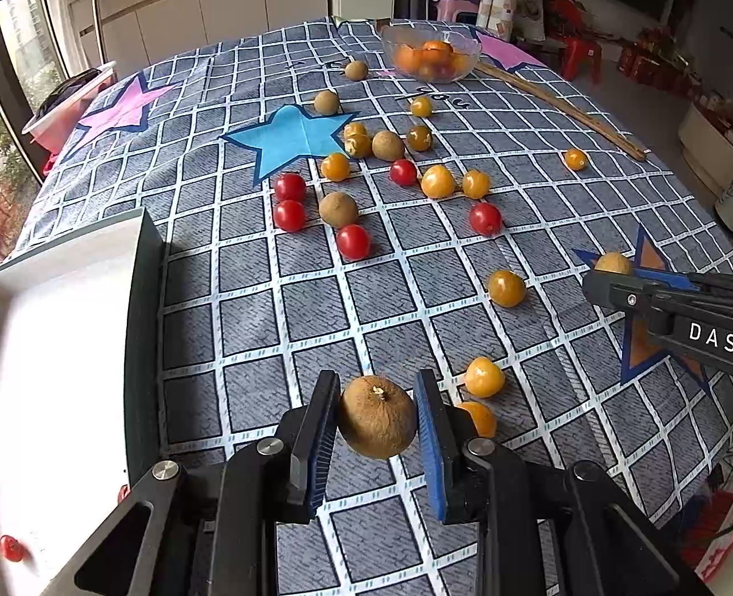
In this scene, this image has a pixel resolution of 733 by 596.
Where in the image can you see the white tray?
(50, 384)

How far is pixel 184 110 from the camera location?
0.325 meters

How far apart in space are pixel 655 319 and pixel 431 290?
0.128 meters

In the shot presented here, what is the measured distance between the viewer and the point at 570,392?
168mm

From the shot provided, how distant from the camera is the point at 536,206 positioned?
243 mm

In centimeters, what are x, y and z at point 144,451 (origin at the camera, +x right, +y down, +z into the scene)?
(-10.8, 7.5, 13.3)

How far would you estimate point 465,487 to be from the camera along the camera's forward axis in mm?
66

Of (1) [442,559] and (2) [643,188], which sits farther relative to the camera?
(2) [643,188]

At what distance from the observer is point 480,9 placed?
1.204 metres

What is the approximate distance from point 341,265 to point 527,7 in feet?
7.253

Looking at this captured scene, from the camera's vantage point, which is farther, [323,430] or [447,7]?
[447,7]

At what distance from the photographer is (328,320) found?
7.63 inches

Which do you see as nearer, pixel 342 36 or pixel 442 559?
pixel 442 559

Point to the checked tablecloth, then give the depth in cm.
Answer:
(261,311), 19.4 cm

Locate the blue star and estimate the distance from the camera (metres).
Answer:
(289, 137), 0.290 metres

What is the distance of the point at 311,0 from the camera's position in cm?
114.4

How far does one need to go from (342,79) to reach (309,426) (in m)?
0.403

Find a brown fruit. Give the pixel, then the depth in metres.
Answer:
(378, 418), 0.098 metres

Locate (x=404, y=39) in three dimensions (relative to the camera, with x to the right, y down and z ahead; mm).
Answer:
(46, -330, 356)

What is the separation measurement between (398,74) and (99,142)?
1.284ft

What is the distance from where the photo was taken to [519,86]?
36.4 cm
